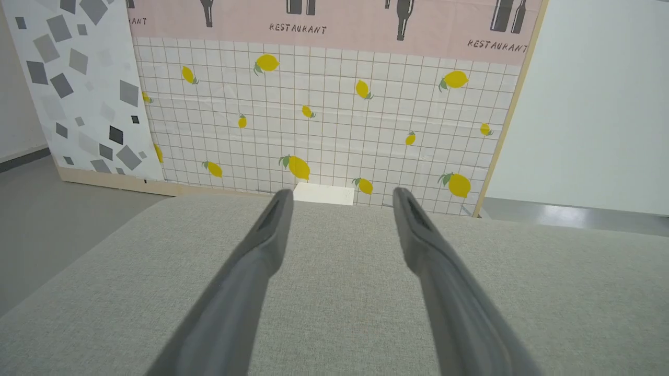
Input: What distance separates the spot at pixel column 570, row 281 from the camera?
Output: 29.8 cm or so.
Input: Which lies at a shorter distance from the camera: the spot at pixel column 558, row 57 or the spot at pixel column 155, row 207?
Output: That would be the spot at pixel column 155, row 207.
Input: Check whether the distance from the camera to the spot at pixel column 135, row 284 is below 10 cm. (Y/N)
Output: N
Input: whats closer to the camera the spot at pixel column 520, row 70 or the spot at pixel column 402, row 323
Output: the spot at pixel column 402, row 323
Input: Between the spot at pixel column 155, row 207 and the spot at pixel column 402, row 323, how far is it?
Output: About 42.8 cm.
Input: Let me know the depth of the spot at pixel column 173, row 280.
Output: The depth is 27.3 cm.
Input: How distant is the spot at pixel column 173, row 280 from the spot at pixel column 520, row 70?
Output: It comes to 96.2 cm.
